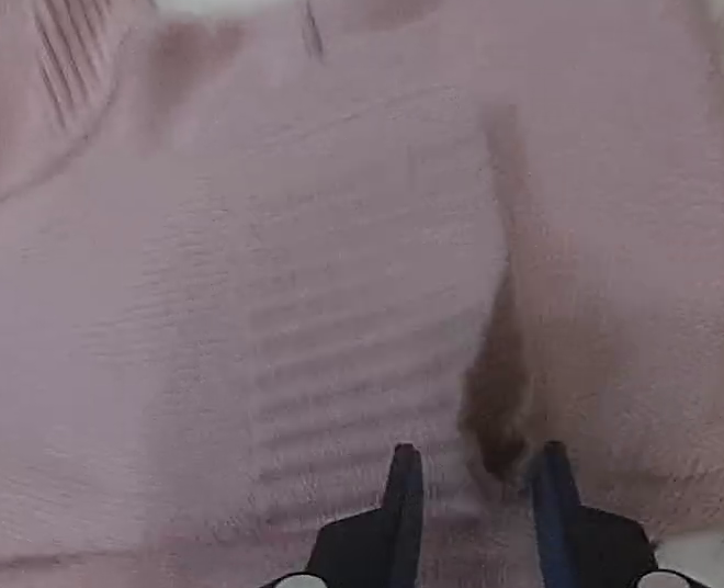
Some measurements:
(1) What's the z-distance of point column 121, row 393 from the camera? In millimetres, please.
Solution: About 191 millimetres.
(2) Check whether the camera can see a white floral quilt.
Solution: Nope.
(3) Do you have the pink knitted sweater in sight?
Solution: Yep.
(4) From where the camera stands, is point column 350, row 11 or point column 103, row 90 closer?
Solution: Point column 350, row 11.
